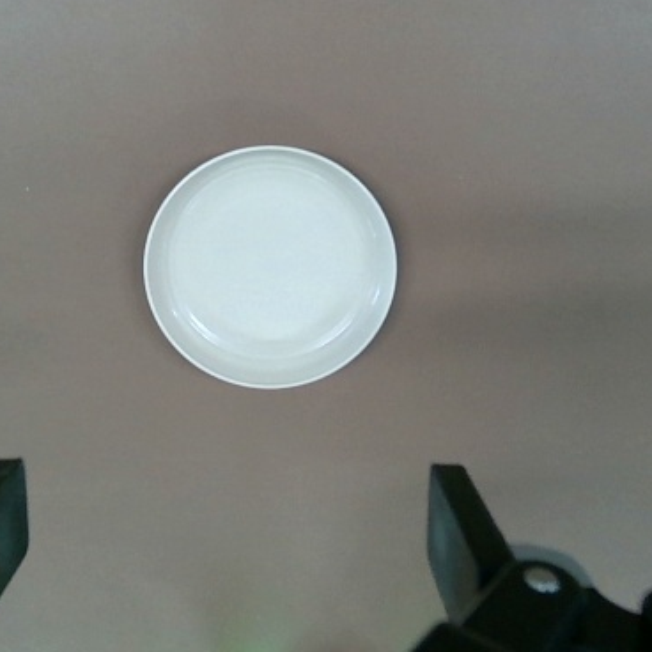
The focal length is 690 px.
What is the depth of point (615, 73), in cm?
52.8
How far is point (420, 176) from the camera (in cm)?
54.7
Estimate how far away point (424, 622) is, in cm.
64.8
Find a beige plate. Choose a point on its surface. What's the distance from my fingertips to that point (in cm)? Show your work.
Where the fingertips would meet: pixel (234, 479), depth ≈ 16.4 cm
Beige plate: pixel (270, 268), depth ≈ 56.1 cm
Ahead = object depth - fingertip depth = 56.1 - 16.4 = 39.7 cm
Right of the fingertips ≈ 0.3 cm
Down from the fingertips ≈ -2.8 cm
Straight-line distance = √(ahead² + right² + down²) = √(39.7² + 0.3² + (-2.8)²) = 39.8 cm
